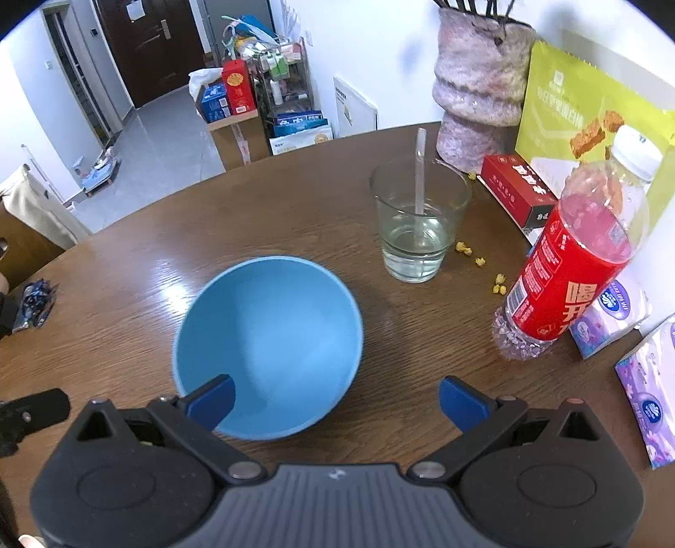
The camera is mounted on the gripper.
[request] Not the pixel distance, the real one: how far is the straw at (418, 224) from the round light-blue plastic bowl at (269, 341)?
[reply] 16.9 cm
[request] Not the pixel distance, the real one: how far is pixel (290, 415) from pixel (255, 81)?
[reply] 176.1 cm
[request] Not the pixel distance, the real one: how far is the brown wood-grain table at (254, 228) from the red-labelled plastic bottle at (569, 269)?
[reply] 35.0 cm
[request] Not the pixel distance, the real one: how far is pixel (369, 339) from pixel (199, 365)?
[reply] 15.6 cm
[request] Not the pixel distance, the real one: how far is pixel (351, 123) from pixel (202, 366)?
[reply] 116.7 cm
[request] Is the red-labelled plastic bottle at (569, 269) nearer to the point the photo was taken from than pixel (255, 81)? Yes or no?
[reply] yes
